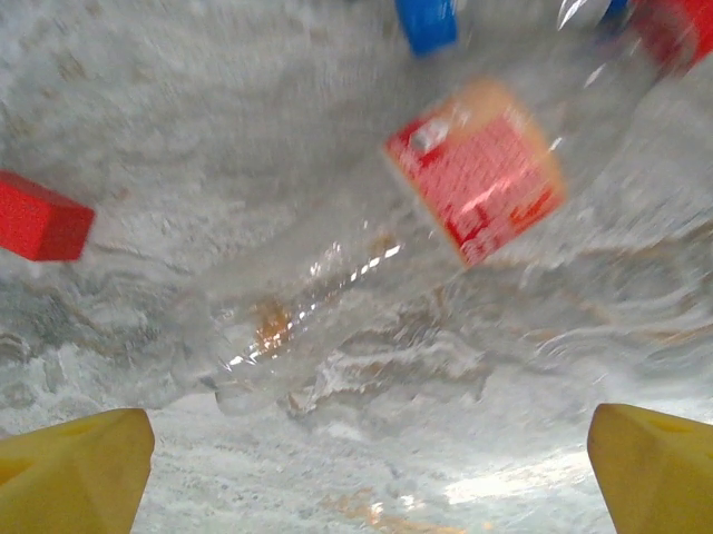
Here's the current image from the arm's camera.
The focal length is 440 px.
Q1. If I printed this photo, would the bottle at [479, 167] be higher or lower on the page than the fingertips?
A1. higher

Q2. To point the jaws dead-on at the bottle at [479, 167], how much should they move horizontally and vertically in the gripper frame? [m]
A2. 0.037 m right, 0.039 m up

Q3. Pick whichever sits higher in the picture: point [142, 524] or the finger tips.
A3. the finger tips

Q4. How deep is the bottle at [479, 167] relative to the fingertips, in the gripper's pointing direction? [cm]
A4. approximately 7.8 cm

